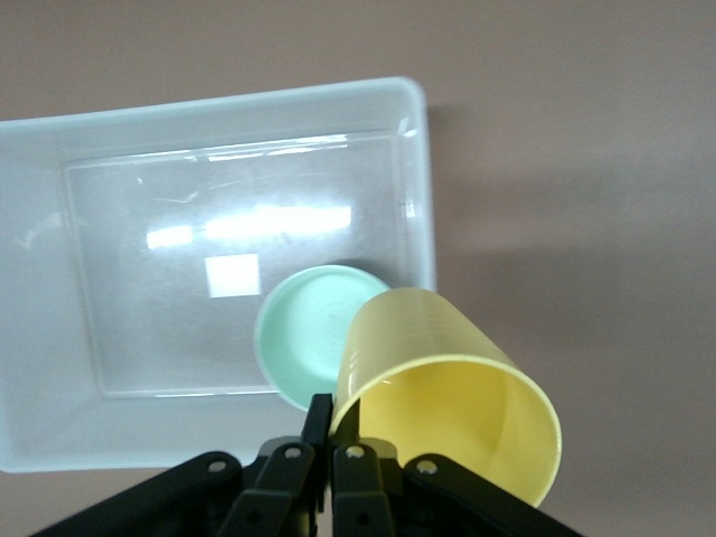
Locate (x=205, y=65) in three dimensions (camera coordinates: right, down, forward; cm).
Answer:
(-12.8, -17.0, 35.2)

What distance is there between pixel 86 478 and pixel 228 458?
0.41 m

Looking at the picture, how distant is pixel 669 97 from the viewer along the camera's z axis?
0.33 m

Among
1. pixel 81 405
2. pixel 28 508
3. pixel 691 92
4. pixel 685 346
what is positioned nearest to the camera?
pixel 691 92

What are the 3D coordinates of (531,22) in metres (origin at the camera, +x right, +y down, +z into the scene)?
(0.131, -0.192, 0.330)

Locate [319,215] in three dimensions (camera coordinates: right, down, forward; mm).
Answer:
(-35, -48, 363)

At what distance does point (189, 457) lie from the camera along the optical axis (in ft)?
1.02

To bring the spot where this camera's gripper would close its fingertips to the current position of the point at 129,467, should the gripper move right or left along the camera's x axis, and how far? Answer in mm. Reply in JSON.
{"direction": "left", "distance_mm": 153}

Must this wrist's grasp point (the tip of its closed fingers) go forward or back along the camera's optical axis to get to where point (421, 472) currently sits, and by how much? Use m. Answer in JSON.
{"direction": "back", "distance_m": 0.057}

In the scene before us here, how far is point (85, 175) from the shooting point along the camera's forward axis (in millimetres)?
372

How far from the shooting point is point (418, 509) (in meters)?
0.11

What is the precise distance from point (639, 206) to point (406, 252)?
0.620ft

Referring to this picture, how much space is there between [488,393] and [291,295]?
21.7 centimetres

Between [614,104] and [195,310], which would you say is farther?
[195,310]

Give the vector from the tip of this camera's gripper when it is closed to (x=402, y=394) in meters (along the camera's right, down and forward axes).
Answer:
(0.031, 0.001, 0.061)

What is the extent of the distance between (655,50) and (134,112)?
0.38m

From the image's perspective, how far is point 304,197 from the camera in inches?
14.25

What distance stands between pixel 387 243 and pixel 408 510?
26.8 cm

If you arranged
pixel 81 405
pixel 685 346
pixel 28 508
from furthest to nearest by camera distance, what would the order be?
pixel 28 508
pixel 81 405
pixel 685 346

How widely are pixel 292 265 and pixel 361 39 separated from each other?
0.624 feet

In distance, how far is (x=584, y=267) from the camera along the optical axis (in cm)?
35.4

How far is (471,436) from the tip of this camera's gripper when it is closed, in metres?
0.07

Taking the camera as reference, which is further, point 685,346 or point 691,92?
point 685,346

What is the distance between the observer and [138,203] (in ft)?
1.22

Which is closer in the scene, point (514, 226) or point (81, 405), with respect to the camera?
point (514, 226)

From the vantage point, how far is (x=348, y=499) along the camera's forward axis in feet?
0.30

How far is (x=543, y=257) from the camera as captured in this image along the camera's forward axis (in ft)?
1.17
